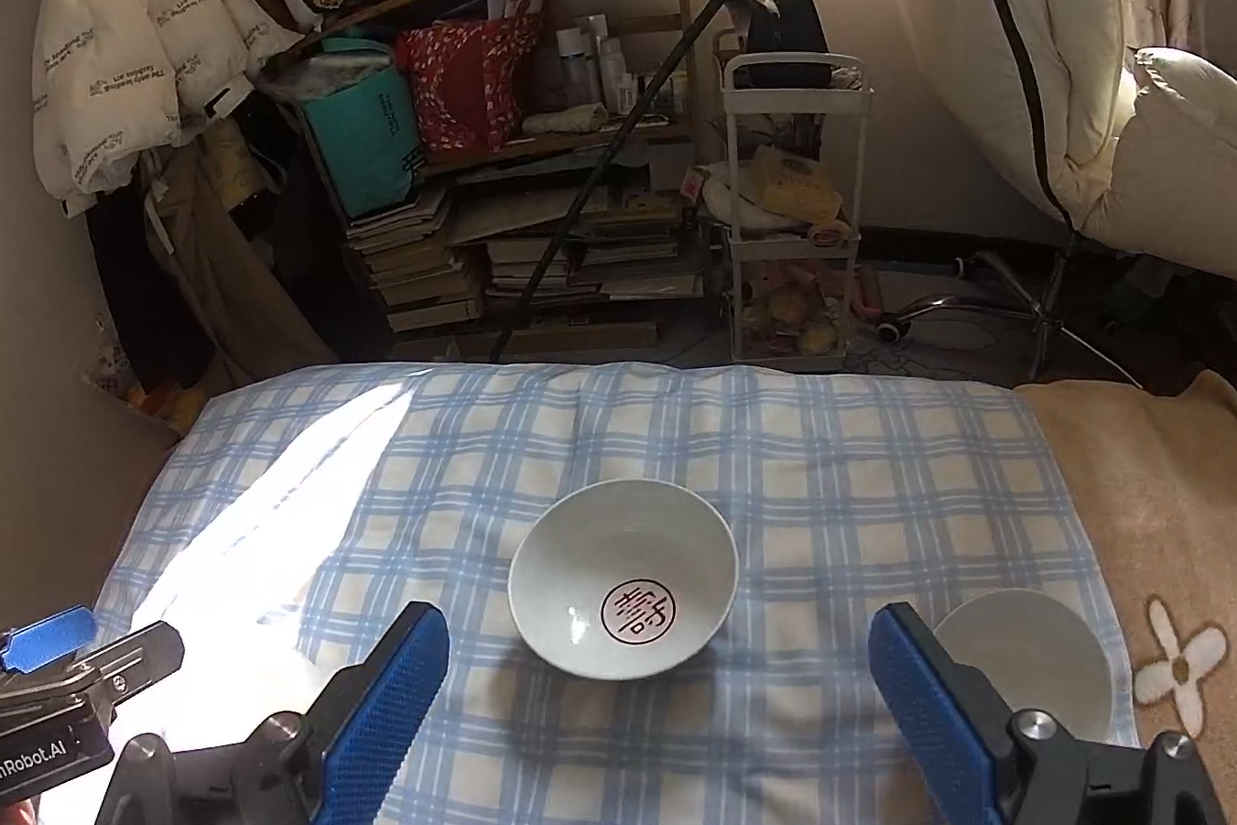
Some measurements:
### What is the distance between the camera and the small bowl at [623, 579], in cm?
around 32 cm

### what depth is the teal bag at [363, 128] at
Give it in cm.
around 72 cm

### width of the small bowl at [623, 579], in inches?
around 5 in

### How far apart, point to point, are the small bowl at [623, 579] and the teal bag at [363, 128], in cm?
around 85 cm

